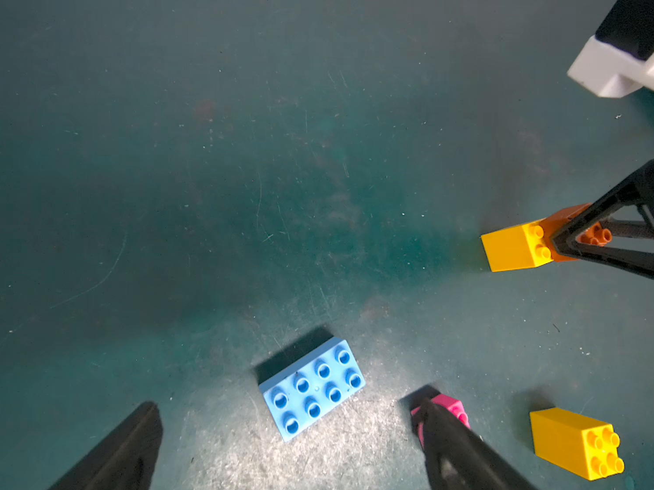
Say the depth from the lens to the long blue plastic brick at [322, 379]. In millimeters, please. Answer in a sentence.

The distance between the lens and the long blue plastic brick at [322, 379] is 185mm.

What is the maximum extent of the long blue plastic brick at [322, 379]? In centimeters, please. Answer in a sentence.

The actual length of the long blue plastic brick at [322, 379] is close to 6.1cm.

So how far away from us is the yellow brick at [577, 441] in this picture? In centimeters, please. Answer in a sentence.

From where the picture was taken, the yellow brick at [577, 441] is about 21.4cm away.

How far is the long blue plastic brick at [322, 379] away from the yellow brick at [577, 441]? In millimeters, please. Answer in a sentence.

In the real scene, the long blue plastic brick at [322, 379] and the yellow brick at [577, 441] are separated by 198mm, point to point.

